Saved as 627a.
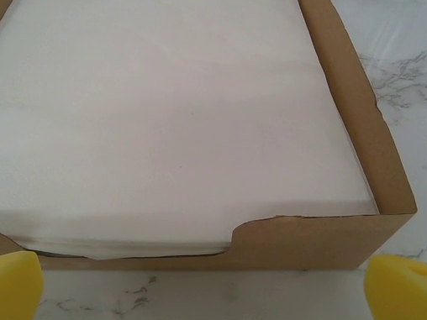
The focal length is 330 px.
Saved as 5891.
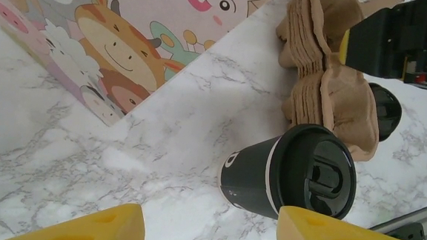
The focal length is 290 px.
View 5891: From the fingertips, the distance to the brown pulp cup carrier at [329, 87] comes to 28.5 centimeters.
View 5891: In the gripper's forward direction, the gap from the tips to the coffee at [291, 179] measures 10.2 centimeters.
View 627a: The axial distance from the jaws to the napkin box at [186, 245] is 3.2 centimeters.
